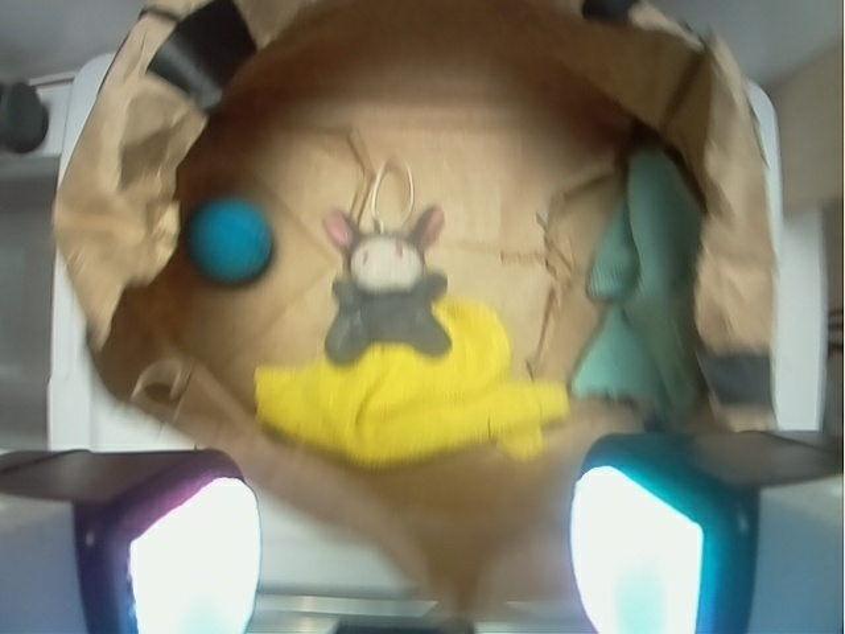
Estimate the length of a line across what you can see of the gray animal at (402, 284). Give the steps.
Physical size ≈ 5.3 cm
Edges: (333, 288), (446, 283)
Size in pixels = √((446 − 333)² + (288 − 283)²) = 113 px
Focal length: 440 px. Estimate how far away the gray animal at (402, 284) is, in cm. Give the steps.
Depth = focal length × physical size / size in pixels = 440 × 5.3 / 113 = 20.6 cm
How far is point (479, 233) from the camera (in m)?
0.232
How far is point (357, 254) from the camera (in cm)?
19.4
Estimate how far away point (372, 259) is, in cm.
19.0
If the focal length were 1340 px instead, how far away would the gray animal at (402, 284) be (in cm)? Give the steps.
Depth = focal length × physical size / size in pixels = 1340 × 5.3 / 113 = 62.8 cm
